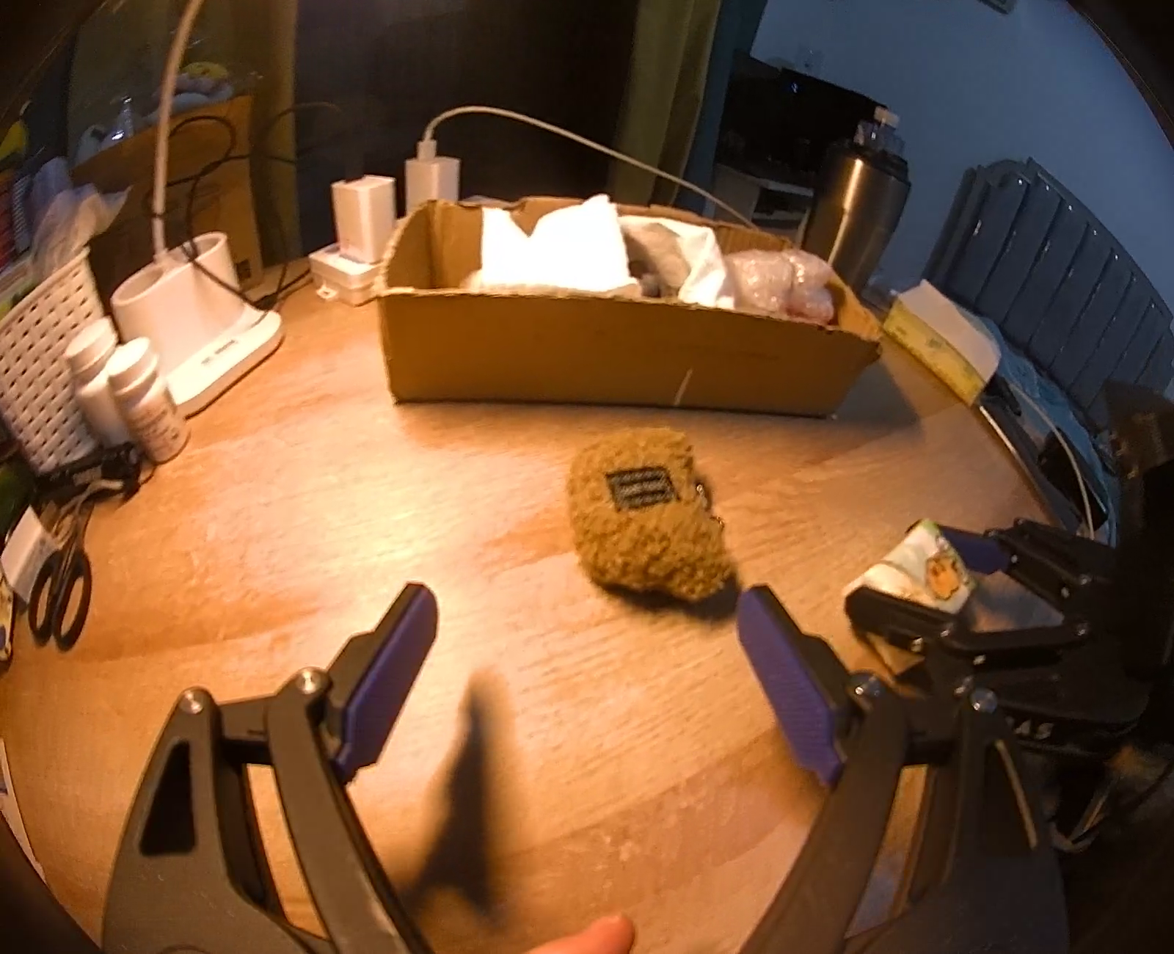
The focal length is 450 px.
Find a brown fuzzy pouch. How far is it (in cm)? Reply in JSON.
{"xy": [646, 528], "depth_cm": 15.0}
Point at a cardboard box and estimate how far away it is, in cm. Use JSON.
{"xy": [450, 343], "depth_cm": 18.3}
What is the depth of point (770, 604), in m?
0.10
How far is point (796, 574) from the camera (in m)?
0.18
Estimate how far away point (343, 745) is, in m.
0.06
